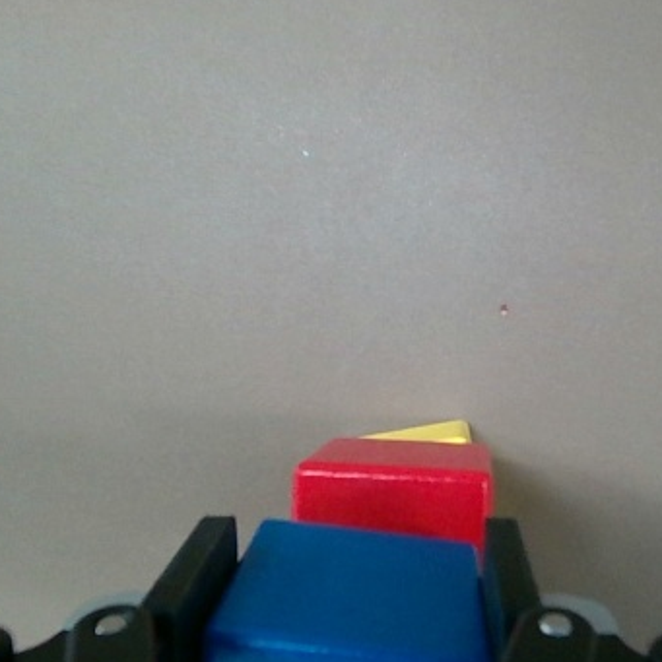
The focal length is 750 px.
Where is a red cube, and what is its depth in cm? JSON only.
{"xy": [422, 488], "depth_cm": 18.7}
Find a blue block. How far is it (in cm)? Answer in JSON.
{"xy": [344, 641], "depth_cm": 13.0}
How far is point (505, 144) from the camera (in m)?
0.282
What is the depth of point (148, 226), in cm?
29.1
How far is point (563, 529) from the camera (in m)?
0.275
